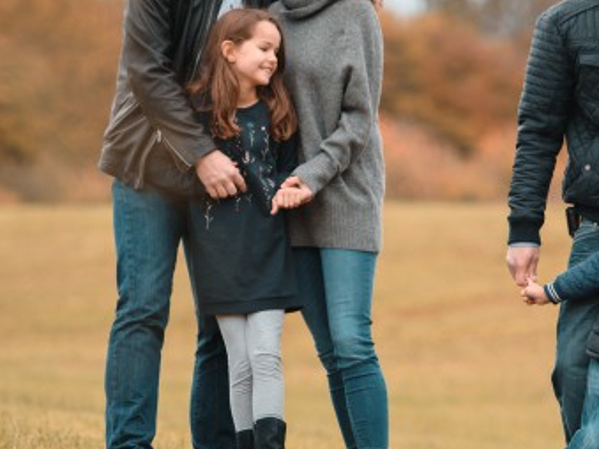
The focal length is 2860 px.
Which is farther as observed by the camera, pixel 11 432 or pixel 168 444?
pixel 168 444

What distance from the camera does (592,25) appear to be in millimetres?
12838

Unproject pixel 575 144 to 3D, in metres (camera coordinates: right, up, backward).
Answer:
(1.27, 0.37, -13.11)

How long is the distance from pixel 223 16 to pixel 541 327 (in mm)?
48105

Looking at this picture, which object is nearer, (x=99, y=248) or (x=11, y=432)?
(x=11, y=432)

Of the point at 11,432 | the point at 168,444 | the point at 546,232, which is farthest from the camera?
the point at 546,232

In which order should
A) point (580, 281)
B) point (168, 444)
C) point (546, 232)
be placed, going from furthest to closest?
1. point (546, 232)
2. point (168, 444)
3. point (580, 281)

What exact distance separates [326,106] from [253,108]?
33 centimetres

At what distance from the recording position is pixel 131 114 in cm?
1336

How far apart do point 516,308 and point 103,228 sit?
15.1m

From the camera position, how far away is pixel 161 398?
4099 centimetres

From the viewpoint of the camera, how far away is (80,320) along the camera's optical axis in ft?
199

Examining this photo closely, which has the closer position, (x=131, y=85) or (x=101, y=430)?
(x=131, y=85)

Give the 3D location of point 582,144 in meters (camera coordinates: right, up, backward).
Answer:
(1.29, 0.37, -13.01)

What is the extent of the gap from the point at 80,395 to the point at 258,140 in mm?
23534

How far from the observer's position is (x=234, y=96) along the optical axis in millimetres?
12922

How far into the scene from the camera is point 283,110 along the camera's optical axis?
42.8ft

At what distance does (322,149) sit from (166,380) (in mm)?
34650

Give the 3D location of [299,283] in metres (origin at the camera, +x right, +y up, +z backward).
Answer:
(0.00, -0.28, -13.39)

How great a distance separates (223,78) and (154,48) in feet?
1.34

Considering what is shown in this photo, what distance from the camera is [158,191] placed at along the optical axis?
523 inches

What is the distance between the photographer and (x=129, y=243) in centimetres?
1341

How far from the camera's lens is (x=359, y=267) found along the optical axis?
42.5 feet
